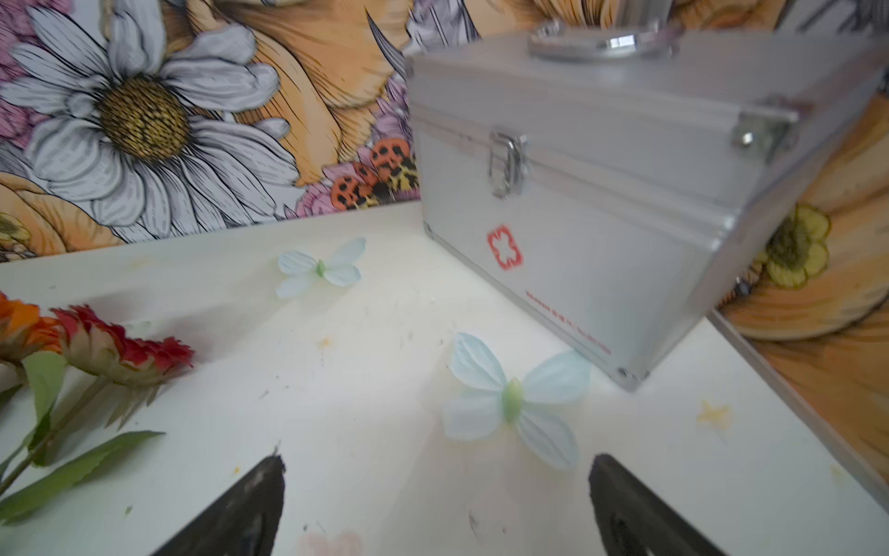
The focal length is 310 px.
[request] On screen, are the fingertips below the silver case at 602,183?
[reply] Yes.
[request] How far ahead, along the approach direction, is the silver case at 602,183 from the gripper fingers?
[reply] Roughly 10.4 centimeters ahead of the tips.
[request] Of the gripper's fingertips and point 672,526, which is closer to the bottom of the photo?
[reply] Point 672,526 is closer to the bottom edge than the gripper's fingertips.
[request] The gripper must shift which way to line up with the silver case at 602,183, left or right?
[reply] The silver case at 602,183? right.
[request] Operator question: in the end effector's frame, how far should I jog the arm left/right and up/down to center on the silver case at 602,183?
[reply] It's 8.4 centimeters to the right and 6.3 centimeters up in the gripper's frame.
